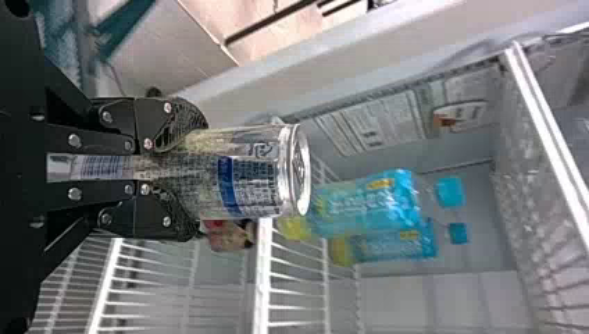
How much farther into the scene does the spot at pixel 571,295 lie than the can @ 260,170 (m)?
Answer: 0.136
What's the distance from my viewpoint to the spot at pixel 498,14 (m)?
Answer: 0.293
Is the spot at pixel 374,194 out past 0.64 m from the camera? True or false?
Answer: False.
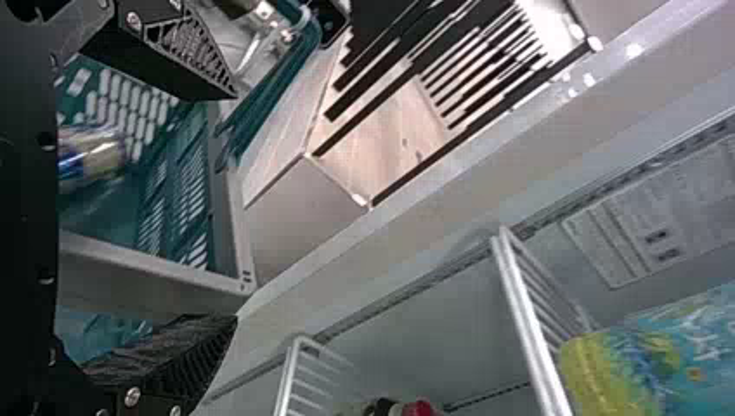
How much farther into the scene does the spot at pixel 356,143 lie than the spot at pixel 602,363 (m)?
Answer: 1.319
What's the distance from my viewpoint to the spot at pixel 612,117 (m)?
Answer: 0.282
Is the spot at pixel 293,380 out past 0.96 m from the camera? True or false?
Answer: False.
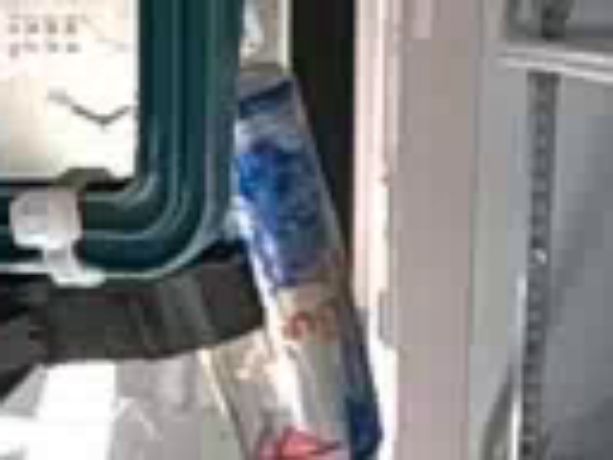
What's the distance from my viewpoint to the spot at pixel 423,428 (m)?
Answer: 0.682
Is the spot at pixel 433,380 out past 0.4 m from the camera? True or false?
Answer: True.
